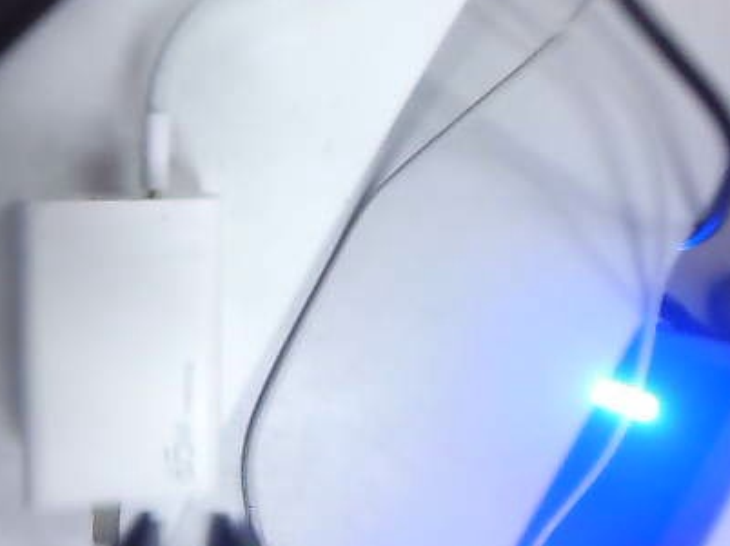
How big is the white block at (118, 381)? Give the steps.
Physical span ≈ 6.8 cm
Edge pixels: (118, 198), (118, 508)
Span in pixels = 508 - 198 = 310 px
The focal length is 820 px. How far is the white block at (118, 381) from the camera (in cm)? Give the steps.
Distance = focal length * physical span / span in pixels = 820 * 6.8 / 310 = 18.0 cm
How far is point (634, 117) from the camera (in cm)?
28.5
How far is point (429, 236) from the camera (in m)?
0.273
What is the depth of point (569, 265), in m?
0.290
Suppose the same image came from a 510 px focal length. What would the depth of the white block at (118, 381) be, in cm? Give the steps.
Distance = focal length * physical span / span in pixels = 510 * 6.8 / 310 = 11.2 cm
